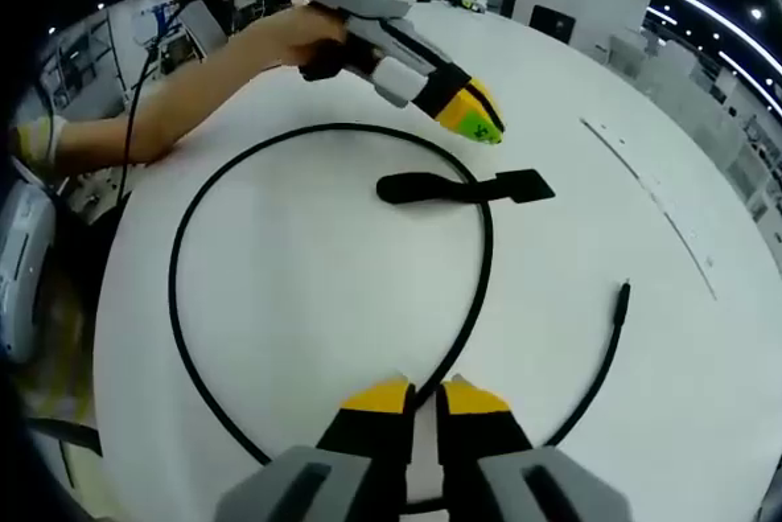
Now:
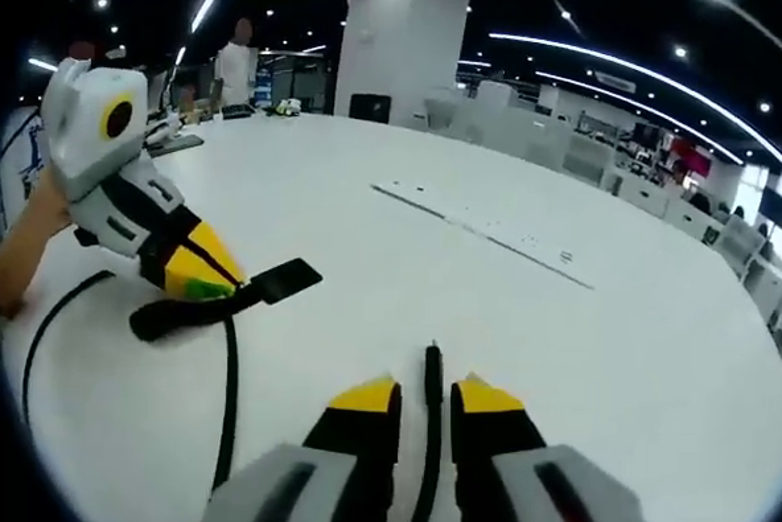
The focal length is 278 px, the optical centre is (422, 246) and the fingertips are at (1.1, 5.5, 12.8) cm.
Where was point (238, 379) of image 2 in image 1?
[491, 264]
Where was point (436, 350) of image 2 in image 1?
[628, 287]
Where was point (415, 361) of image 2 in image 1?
[611, 290]
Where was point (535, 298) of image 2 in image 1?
[684, 283]
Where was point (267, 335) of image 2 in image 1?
[514, 230]
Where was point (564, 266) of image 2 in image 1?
[706, 269]
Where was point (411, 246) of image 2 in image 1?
[616, 196]
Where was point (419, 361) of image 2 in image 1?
[614, 291]
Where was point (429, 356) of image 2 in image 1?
[623, 289]
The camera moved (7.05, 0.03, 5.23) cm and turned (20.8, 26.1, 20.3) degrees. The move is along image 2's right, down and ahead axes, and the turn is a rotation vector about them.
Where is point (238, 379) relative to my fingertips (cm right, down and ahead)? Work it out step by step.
Same point in image 1: (491, 264)
Lens distortion: too large to triangulate
Depth ≈ 10.4 cm
Right of the camera ≈ -9.1 cm
Down from the camera ≈ 6.6 cm
Offset = (right, down, depth) - fingertips = (-9.1, 6.6, 10.4) - (1.1, 5.5, 12.8) = (-10.2, 1.1, -2.4) cm
Would the fingertips close on that exact spot? no
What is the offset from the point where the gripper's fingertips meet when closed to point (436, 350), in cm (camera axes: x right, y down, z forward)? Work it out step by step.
Same point in image 1: (628, 287)
Lens distortion: too large to triangulate
Depth ≈ 13.7 cm
Right of the camera ≈ 0.7 cm
Down from the camera ≈ 5.4 cm
Offset = (right, down, depth) - fingertips = (0.7, 5.4, 13.7) - (1.1, 5.5, 12.8) = (-0.4, -0.1, 0.9) cm
Would the fingertips close on that exact spot? maybe
